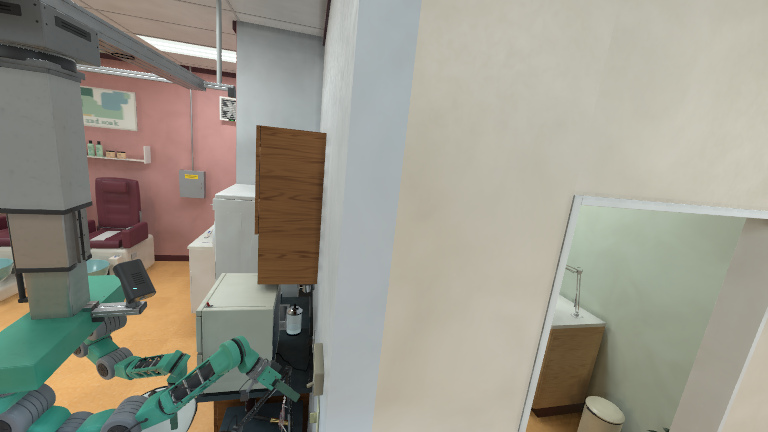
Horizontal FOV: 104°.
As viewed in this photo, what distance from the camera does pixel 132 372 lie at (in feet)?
4.05

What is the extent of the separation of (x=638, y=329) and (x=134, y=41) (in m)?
3.56

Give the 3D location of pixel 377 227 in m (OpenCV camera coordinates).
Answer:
(-0.014, 0.025, 0.666)

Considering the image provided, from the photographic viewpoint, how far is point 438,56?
2.012 ft

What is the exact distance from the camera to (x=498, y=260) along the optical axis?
2.493 feet

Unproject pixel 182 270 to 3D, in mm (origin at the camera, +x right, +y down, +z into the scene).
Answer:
(-3123, 845, 4682)

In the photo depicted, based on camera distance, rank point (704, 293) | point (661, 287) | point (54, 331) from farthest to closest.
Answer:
1. point (661, 287)
2. point (704, 293)
3. point (54, 331)

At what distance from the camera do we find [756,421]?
122.7cm

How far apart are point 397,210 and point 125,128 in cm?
547.8

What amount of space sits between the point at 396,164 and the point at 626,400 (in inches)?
117.80

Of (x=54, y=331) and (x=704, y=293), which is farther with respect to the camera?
(x=704, y=293)

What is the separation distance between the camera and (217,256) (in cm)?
224.3

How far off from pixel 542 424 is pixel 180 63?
6.07 m

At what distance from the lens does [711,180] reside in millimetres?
865

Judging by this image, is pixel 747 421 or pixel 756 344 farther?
pixel 747 421

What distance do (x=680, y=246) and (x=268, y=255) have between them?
269.0 centimetres

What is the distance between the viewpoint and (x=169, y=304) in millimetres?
3738

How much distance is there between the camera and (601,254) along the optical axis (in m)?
2.64

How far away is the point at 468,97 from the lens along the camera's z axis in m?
0.65

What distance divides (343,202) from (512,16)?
0.52 metres

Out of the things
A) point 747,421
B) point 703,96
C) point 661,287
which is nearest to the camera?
point 703,96

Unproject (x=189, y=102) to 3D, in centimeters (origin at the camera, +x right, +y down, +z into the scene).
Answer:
(-291.7, -170.2, 452.9)

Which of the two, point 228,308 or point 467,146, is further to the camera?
point 228,308
